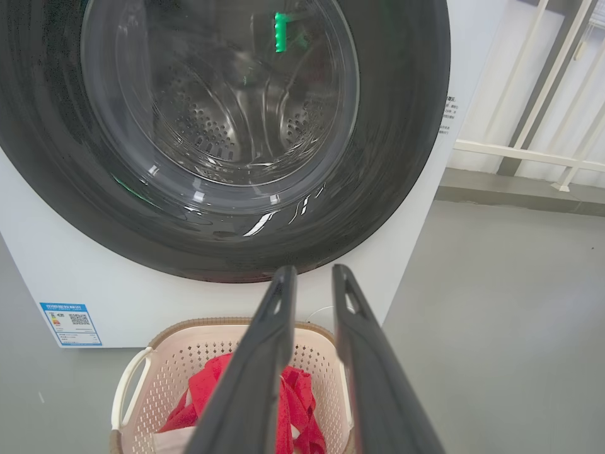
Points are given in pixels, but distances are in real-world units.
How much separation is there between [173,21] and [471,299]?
934 mm

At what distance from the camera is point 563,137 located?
1317mm

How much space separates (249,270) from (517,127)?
144.5 centimetres

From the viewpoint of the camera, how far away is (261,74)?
14.89 inches

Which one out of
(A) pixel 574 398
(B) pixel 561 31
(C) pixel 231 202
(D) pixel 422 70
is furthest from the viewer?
(B) pixel 561 31

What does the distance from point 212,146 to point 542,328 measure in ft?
3.24

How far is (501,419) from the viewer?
1.845 feet

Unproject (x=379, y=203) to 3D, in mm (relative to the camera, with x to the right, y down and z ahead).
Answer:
(103, -32, 406)

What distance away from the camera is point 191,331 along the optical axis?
476 millimetres

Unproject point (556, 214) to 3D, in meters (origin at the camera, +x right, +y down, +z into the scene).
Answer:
(1.375, -0.070, 1.527)

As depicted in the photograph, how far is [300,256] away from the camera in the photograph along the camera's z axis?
17.67 inches

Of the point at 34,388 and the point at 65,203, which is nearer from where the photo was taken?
the point at 65,203

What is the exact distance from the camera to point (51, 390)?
1.592ft

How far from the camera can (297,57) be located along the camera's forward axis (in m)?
0.36

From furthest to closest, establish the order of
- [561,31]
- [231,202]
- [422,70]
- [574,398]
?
[561,31]
[574,398]
[231,202]
[422,70]

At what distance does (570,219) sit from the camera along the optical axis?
1505 millimetres

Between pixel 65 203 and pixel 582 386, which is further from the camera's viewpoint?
pixel 582 386

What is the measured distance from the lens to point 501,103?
124.7 cm

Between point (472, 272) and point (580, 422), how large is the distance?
487mm

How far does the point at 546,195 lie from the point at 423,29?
1526 mm

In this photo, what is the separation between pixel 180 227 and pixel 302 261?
177 millimetres

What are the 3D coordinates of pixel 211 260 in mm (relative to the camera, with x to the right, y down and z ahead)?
(-131, 50, 451)

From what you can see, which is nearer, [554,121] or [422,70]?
[422,70]
